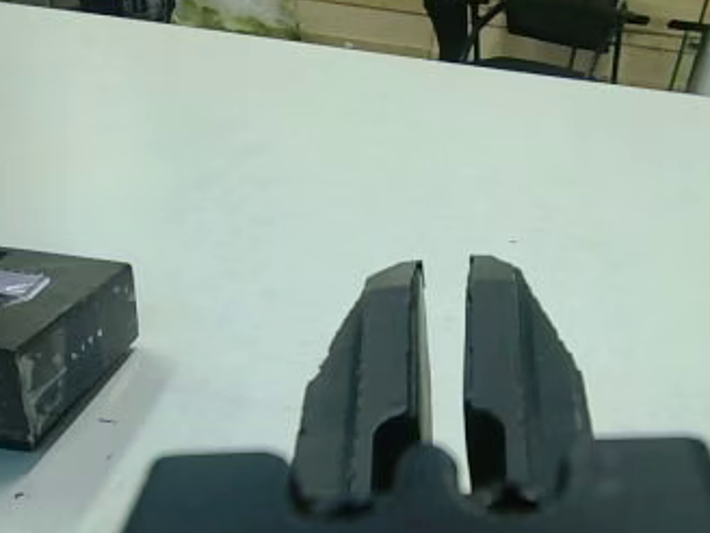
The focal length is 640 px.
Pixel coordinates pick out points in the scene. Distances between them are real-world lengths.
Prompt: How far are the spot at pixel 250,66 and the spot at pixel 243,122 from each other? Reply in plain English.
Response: It's about 16.3 centimeters.

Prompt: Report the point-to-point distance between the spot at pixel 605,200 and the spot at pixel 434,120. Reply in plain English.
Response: Best guess: 15.6 centimeters.

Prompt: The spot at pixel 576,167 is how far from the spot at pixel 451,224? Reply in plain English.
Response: About 12.9 centimeters, straight-line.

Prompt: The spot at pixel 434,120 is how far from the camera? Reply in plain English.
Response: Estimated at 45.9 centimeters.

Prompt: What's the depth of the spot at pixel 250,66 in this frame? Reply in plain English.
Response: That's 56.9 centimeters.

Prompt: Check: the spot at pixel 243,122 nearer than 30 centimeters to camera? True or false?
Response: false

